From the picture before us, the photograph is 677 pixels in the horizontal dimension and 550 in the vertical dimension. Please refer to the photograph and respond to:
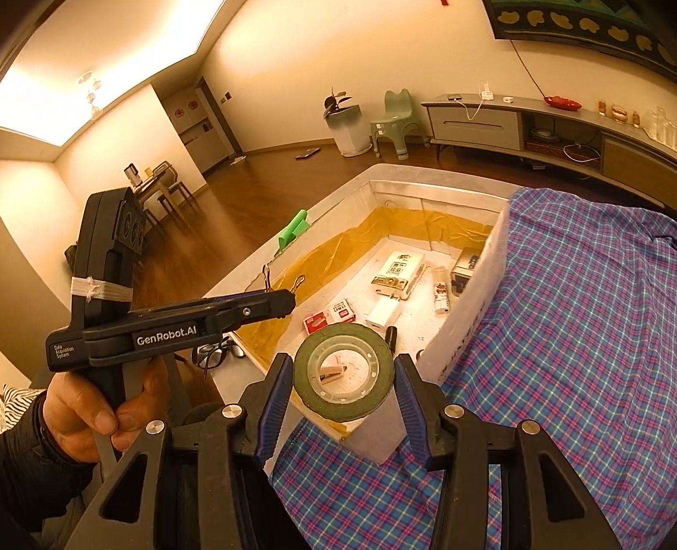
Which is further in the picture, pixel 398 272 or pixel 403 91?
pixel 403 91

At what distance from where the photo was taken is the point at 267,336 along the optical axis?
13.76 inches

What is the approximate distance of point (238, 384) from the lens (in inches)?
14.38

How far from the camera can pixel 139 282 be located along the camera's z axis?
230.8 centimetres

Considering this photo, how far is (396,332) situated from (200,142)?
226.17 inches

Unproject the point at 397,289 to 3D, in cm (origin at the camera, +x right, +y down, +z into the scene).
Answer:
(7.9, 1.9, 35.6)

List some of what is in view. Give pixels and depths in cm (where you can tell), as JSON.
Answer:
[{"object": "tape roll", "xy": [344, 377]}, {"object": "small green chair", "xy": [397, 119], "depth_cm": 170.9}]

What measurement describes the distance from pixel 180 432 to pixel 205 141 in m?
5.910

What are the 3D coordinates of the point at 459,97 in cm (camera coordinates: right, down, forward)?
(75.0, -113.1, 130.0)

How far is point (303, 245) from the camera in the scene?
355 mm

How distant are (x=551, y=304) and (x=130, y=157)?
4.704 metres

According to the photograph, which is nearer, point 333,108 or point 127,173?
point 333,108

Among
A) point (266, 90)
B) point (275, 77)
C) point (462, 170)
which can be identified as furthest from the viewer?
point (266, 90)

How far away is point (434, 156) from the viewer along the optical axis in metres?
1.774

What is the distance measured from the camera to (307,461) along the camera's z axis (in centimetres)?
24.7

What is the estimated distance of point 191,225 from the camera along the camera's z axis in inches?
109.71

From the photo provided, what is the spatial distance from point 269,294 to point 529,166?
1.835 meters

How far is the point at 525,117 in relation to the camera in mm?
1025
